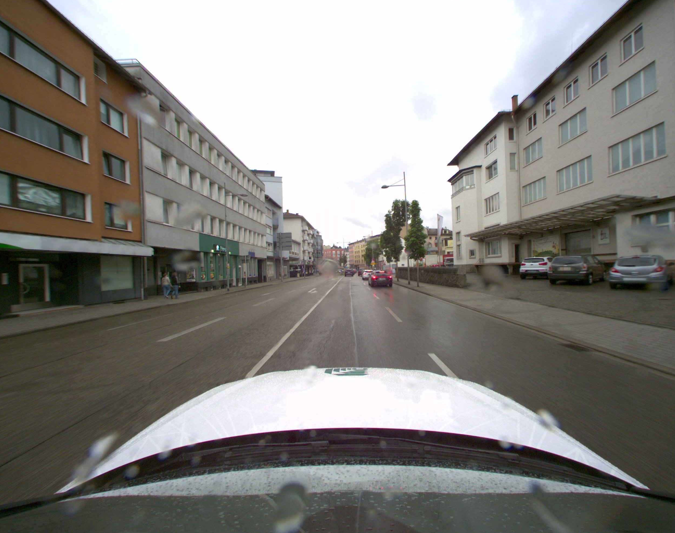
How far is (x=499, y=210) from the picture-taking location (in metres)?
31.1

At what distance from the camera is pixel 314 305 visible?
453 inches

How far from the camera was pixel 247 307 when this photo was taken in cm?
1175

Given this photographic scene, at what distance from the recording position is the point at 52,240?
35.7 ft

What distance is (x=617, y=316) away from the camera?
7.06m

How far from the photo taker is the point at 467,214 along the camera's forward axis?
36.1 metres

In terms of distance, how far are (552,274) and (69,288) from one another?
81.5 feet

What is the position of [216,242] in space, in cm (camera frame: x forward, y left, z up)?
(2551, 1162, 225)

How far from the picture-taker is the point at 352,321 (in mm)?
7983

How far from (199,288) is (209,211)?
7016 millimetres

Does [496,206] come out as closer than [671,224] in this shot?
No

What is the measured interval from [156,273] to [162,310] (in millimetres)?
9018

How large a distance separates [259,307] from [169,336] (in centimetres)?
501

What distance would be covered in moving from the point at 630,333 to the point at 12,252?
20586 mm

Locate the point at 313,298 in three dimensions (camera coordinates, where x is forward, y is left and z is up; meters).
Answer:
(14.73, 1.35, -1.76)

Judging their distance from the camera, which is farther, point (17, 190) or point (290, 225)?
point (290, 225)

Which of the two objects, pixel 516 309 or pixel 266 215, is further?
pixel 266 215

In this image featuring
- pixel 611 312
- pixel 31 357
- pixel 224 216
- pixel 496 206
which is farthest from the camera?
pixel 496 206

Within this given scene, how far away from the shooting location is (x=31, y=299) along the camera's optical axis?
13074 mm

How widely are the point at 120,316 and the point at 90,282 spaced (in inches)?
149

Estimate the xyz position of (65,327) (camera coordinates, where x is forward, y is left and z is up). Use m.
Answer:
(9.44, 9.56, -2.11)

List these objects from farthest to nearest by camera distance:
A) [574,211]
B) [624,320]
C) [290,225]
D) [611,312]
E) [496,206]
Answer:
[290,225]
[496,206]
[574,211]
[611,312]
[624,320]

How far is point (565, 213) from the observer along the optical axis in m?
19.6
